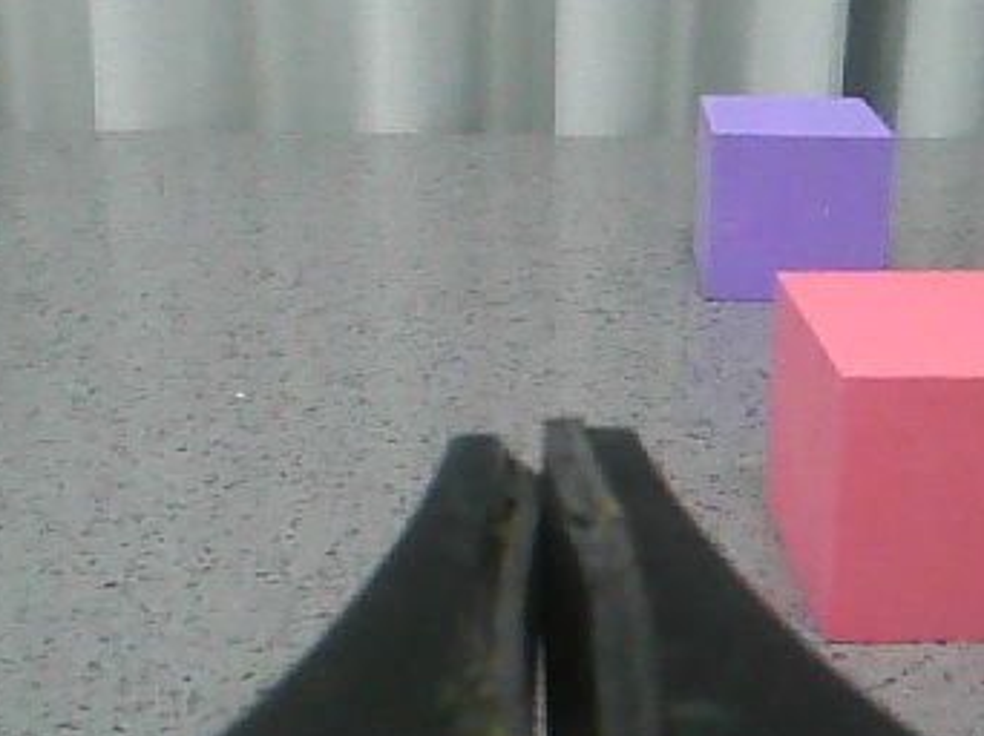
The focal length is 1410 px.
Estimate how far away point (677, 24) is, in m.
0.71
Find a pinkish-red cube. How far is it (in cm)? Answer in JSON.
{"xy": [950, 412], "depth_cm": 28.1}
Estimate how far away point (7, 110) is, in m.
0.73
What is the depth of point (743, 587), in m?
0.09
